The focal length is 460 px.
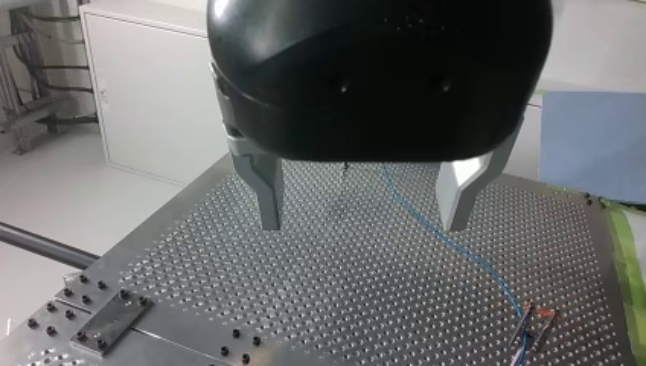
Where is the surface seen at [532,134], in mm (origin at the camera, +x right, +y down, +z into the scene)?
(648, -198, 1474)

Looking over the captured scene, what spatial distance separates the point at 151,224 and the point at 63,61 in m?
1.80

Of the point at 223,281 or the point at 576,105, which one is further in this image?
the point at 576,105

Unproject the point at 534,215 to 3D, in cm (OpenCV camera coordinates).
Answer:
(42.1, 3.8, 95.0)

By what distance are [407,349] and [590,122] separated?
34.24 inches

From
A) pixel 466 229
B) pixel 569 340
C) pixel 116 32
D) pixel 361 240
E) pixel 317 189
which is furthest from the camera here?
pixel 116 32

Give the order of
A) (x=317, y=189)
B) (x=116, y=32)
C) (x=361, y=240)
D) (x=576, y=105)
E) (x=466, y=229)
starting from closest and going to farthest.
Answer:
(x=361, y=240) < (x=466, y=229) < (x=317, y=189) < (x=576, y=105) < (x=116, y=32)

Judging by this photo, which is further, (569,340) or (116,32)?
(116,32)

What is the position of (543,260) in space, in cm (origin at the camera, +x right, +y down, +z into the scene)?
(38.3, 11.2, 82.8)

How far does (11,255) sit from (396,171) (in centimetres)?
149.9

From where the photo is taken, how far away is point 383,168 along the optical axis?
1046 millimetres

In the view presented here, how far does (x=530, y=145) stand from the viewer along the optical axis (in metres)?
1.49

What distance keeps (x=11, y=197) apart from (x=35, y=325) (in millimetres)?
1613

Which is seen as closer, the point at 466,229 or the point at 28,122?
the point at 466,229

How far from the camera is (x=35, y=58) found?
7.000 ft

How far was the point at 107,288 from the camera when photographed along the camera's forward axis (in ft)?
2.15

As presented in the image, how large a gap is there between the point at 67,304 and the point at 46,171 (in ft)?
5.71

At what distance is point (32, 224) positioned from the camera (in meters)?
1.78

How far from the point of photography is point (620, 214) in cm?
99.4

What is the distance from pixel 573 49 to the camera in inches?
55.13

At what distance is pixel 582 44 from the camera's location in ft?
4.56

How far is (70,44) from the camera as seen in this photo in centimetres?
212.3

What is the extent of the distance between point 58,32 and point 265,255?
1.93 meters
